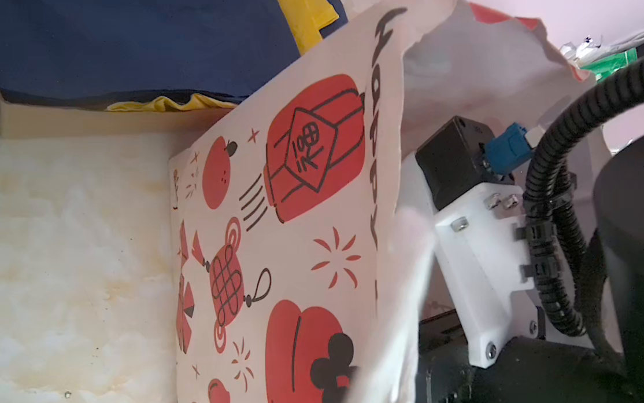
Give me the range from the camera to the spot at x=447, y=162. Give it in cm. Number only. 15.0
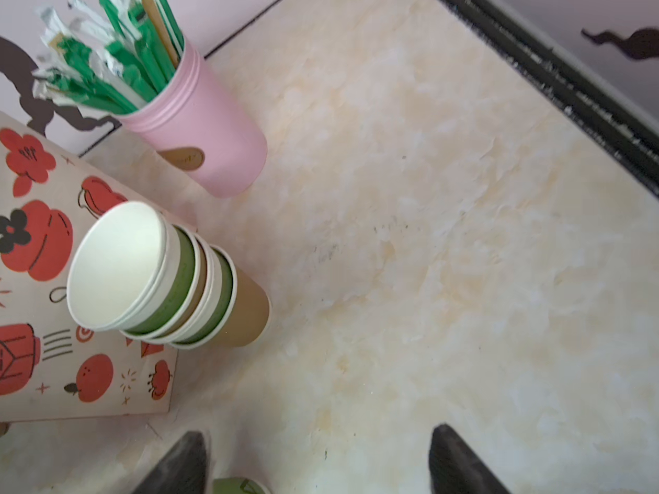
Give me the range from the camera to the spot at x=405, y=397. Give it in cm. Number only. 30.9
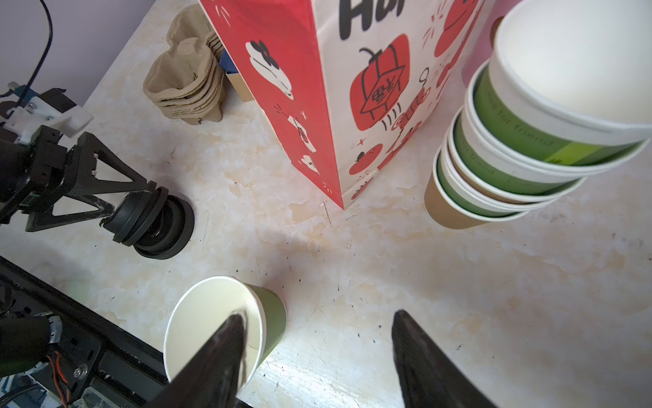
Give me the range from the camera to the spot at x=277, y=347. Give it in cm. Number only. 27.3
